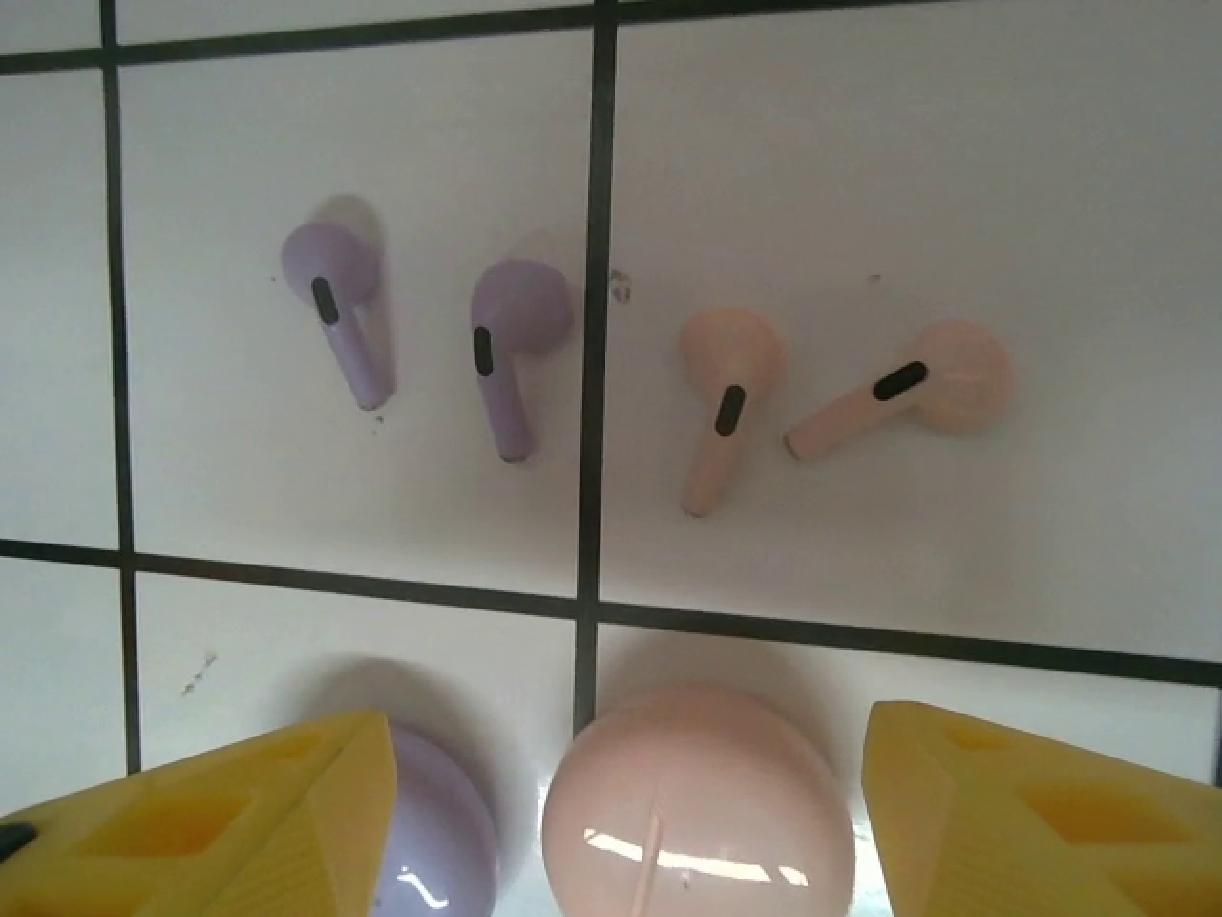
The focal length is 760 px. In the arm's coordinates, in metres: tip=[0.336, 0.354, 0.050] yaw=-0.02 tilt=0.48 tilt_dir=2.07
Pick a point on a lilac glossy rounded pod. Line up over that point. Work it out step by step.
Lilac glossy rounded pod: at (430, 841)
Spot straight below the gripper: (680, 654)
Gap right in the image ≈ -0.041 m
Gap up in the image ≈ -0.031 m
Image right, in the arm's axes = (cos(yaw), sin(yaw)) = (cos(-0.02), sin(-0.02)) = (1.000, -0.020)
Image up, in the arm's axes = (-sin(yaw), cos(yaw)) = (0.020, 1.000)
Move = gap right * image right + gap up * image up = -0.041 * (1.000, -0.020) + (-0.031) * (0.020, 1.000) = (-0.042, -0.030) m
Target = tip + move = (0.336, 0.354) + (-0.042, -0.030) = (0.294, 0.324) m
Distance to move = sqrt((-0.042)^2 + (-0.030)^2) = 0.052 m
Lined up before the move (within 0.02 m)? 0.052 >= 0.02, so no
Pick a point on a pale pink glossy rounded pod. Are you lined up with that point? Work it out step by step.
Pale pink glossy rounded pod: at (697, 824)
Spot straight below the gripper: (680, 654)
Gap right in the image ≈ 0.005 m
Gap up in the image ≈ -0.020 m
Image right, in the arm's axes = (cos(yaw), sin(yaw)) = (cos(-0.02), sin(-0.02)) = (1.000, -0.020)
Image up, in the arm's axes = (-sin(yaw), cos(yaw)) = (0.020, 1.000)
Move = gap right * image right + gap up * image up = 0.005 * (1.000, -0.020) + (-0.020) * (0.020, 1.000) = (0.005, -0.020) m
Target = tip + move = (0.336, 0.354) + (0.005, -0.020) = (0.341, 0.334) m
Distance to move = sqrt(0.005^2 + (-0.020)^2) = 0.021 m
Lined up (within 0.02 m)? 0.021 >= 0.02, so no
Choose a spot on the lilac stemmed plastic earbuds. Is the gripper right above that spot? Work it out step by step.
Lilac stemmed plastic earbuds: at (340, 308)
Spot straight below the gripper: (680, 654)
Gap right in the image ≈ -0.055 m
Gap up in the image ≈ 0.061 m
Image right, in the arm's axes = (cos(yaw), sin(yaw)) = (cos(-0.02), sin(-0.02)) = (1.000, -0.020)
Image up, in the arm's axes = (-sin(yaw), cos(yaw)) = (0.020, 1.000)
Move = gap right * image right + gap up * image up = -0.055 * (1.000, -0.020) + 0.061 * (0.020, 1.000) = (-0.054, 0.062) m
Target = tip + move = (0.336, 0.354) + (-0.054, 0.062) = (0.282, 0.416) m
Distance to move = sqrt((-0.054)^2 + 0.062^2) = 0.082 m
Lined up (within 0.02 m)? 0.082 >= 0.02, so no
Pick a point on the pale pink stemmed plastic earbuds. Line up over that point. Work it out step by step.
Pale pink stemmed plastic earbuds: at (730, 392)
Spot straight below the gripper: (680, 654)
Gap right in the image ≈ 0.011 m
Gap up in the image ≈ 0.044 m
Image right, in the arm's axes = (cos(yaw), sin(yaw)) = (cos(-0.02), sin(-0.02)) = (1.000, -0.020)
Image up, in the arm's axes = (-sin(yaw), cos(yaw)) = (0.020, 1.000)
Move = gap right * image right + gap up * image up = 0.011 * (1.000, -0.020) + 0.044 * (0.020, 1.000) = (0.012, 0.044) m
Target = tip + move = (0.336, 0.354) + (0.012, 0.044) = (0.348, 0.398) m
Distance to move = sqrt(0.012^2 + 0.044^2) = 0.046 m
Lined up before the move (within 0.02 m)? 0.046 >= 0.02, so no
